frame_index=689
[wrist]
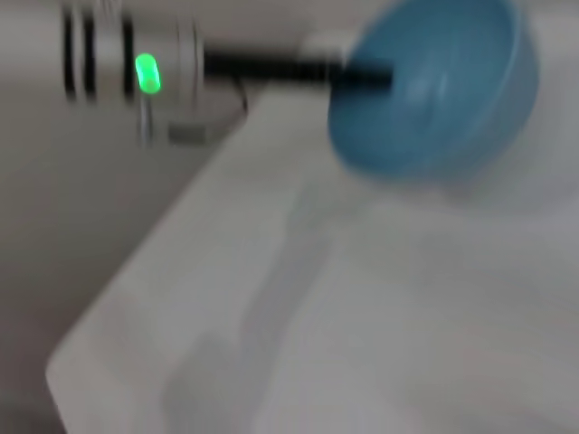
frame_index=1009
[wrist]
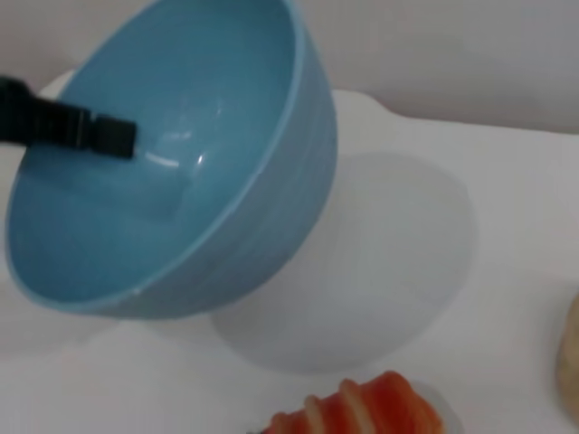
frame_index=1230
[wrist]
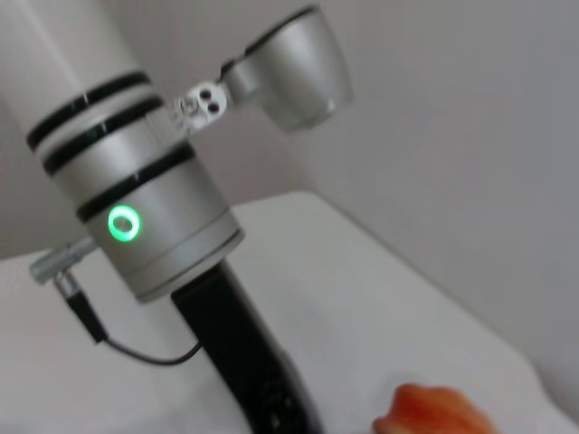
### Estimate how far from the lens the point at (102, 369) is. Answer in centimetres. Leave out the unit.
46.7

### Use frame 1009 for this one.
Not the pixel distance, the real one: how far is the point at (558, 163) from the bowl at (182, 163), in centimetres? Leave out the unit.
20.3

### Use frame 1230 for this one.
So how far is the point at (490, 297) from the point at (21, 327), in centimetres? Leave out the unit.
43.0

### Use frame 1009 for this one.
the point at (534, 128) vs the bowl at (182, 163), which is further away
point at (534, 128)

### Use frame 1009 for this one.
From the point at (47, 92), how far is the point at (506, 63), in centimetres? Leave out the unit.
46.2

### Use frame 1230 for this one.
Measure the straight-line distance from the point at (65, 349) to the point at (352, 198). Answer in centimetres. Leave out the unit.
34.1

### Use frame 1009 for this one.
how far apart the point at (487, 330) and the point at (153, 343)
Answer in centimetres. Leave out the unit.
17.4

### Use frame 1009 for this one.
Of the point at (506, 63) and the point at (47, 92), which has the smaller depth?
point at (506, 63)

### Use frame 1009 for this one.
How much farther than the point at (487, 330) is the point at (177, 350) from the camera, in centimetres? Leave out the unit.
4.6

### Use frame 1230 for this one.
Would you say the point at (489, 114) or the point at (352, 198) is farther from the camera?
point at (352, 198)

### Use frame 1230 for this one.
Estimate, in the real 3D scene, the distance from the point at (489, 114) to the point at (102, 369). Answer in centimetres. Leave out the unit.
38.4

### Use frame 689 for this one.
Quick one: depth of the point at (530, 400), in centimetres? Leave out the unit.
29.8

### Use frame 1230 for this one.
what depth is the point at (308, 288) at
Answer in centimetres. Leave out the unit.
57.4

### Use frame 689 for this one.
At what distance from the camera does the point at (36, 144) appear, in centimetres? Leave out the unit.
72.9

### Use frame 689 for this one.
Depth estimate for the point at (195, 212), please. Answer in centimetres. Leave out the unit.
67.0

